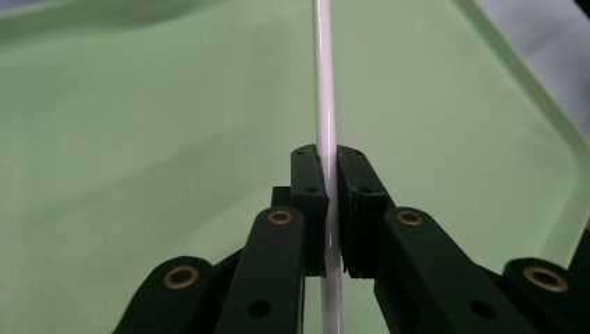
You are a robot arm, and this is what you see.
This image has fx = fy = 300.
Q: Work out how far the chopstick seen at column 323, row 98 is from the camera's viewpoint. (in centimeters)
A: The camera is separated from the chopstick seen at column 323, row 98 by 10.4 centimetres.
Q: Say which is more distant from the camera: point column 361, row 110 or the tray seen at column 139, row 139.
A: Out of point column 361, row 110 and the tray seen at column 139, row 139, the one further from the camera is point column 361, row 110.
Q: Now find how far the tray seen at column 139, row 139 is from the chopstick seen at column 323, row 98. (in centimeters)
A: The tray seen at column 139, row 139 lies at a distance from the chopstick seen at column 323, row 98 of about 8.4 centimetres.
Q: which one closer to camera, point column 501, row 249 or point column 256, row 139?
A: Between point column 256, row 139 and point column 501, row 249, the nearer to the camera turns out to be point column 256, row 139.
